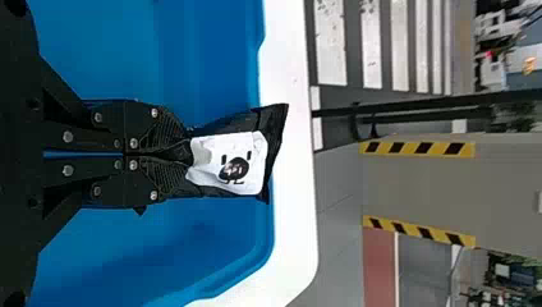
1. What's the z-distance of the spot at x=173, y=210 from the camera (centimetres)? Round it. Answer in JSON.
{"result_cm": 26}
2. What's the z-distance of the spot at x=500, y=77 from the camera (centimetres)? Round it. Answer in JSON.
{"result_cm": 587}
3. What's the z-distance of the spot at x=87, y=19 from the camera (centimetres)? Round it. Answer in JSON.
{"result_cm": 20}
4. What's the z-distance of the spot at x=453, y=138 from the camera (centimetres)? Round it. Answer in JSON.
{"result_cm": 204}
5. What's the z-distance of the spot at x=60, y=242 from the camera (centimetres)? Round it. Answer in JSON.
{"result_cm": 19}
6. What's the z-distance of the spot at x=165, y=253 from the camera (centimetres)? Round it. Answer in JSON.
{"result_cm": 24}
